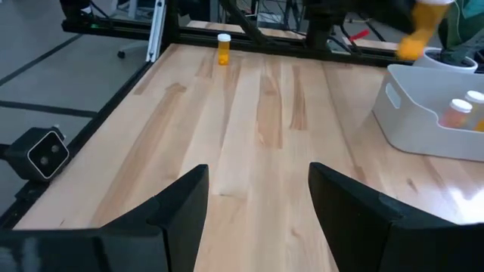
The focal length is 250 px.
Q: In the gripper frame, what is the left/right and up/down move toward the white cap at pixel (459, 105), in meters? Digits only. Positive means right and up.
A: (0.314, -0.031)
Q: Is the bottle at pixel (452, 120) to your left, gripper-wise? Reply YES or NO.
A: NO
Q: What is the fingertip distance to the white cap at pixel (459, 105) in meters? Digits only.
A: 0.409
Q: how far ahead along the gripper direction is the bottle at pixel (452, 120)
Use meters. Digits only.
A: 0.264
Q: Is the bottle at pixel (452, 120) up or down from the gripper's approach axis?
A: down
